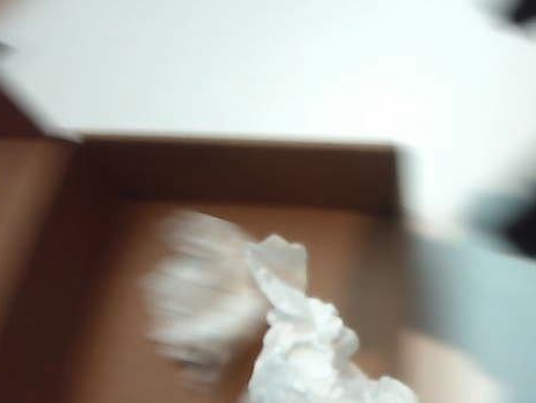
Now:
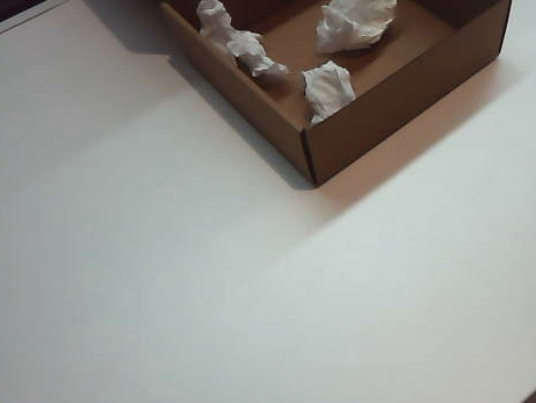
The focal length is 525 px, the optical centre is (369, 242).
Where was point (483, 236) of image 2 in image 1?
out of view
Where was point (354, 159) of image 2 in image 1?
out of view
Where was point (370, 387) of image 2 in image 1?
out of view
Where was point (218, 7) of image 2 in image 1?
out of view
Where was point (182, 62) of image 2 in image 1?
out of view
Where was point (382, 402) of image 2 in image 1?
out of view
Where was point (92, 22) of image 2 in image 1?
out of view
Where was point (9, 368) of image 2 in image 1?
out of view
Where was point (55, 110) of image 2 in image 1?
out of view
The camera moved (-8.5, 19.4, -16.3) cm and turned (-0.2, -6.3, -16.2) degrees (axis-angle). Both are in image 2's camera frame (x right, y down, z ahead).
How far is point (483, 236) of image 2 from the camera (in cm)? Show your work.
In image 1: out of view, so can't triangulate
Depth ≈ 37.0 cm
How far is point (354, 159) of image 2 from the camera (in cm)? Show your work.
In image 1: out of view, so can't triangulate
Depth ≈ 40.3 cm
